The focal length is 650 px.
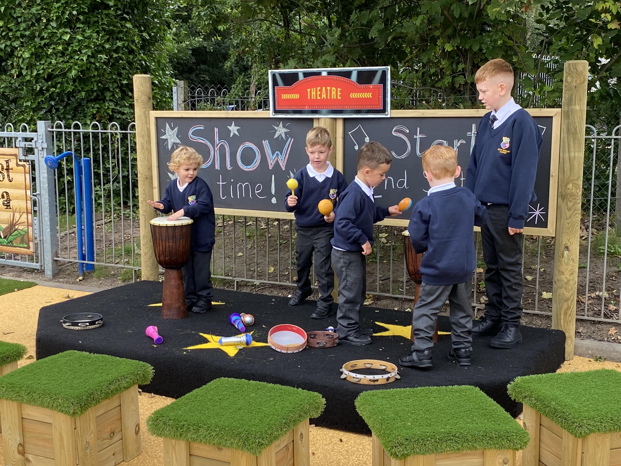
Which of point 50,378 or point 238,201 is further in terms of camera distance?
point 238,201

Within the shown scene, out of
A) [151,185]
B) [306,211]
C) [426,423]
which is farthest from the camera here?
[151,185]

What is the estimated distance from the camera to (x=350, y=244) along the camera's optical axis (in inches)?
187

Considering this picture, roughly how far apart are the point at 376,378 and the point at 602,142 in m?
5.38

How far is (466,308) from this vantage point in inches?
172

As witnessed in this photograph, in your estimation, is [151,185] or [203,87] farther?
[203,87]

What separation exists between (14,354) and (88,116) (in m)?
7.78

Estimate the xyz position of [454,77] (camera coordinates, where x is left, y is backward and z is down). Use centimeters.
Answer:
(-174, -787, -187)

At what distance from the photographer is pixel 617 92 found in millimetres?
6883

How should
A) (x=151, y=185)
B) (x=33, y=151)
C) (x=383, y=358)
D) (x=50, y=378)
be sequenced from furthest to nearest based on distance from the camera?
(x=33, y=151) > (x=151, y=185) > (x=383, y=358) > (x=50, y=378)

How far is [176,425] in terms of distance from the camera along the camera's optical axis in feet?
10.1

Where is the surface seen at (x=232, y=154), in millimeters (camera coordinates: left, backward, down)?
(760, -6408, -764)

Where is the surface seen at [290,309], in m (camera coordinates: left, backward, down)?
(0.18, -5.73, 0.67)

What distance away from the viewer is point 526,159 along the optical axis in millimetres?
4553

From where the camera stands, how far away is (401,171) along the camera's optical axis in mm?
5719

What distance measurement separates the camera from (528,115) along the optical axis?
457 centimetres

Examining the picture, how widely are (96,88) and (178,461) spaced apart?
9.22 meters

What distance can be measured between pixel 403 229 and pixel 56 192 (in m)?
6.53

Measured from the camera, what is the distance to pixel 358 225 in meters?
4.85

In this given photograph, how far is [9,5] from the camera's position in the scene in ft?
35.5

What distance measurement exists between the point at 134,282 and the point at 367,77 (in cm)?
319

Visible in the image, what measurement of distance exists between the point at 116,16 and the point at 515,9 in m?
7.53

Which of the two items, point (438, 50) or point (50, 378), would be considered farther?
point (438, 50)
